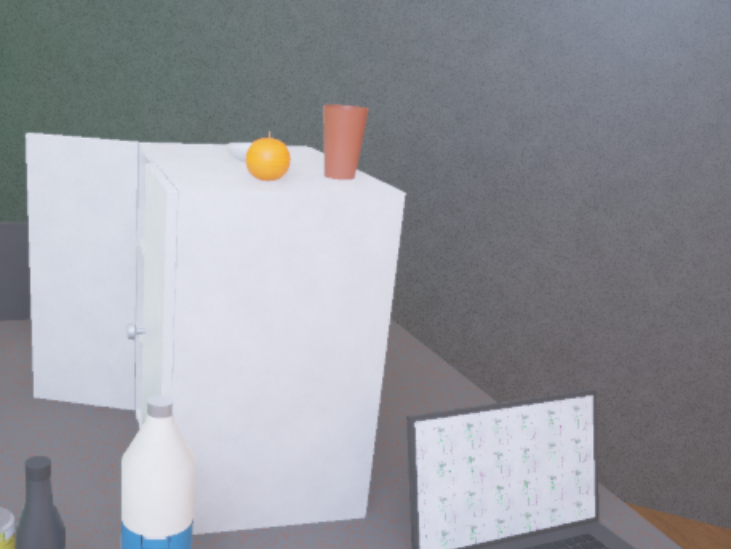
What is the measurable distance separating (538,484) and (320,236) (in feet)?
1.727

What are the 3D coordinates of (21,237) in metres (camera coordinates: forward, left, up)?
(1.890, 0.828, 0.091)

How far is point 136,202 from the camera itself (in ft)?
4.709

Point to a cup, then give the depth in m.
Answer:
(343, 140), 1.198 m

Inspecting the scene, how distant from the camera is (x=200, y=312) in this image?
1.095 meters

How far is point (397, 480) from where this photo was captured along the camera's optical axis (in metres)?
1.425

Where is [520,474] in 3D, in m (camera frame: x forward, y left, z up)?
(1.279, -0.234, -0.306)

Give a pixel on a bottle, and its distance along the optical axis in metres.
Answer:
(157, 528), 0.922 metres

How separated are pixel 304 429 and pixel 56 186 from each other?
0.649m

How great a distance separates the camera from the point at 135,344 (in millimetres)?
1512

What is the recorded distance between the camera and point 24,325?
1911 millimetres

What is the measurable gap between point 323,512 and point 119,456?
0.385 metres

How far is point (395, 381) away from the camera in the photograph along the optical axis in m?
1.842

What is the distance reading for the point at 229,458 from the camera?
1.178 meters

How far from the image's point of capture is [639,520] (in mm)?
1402
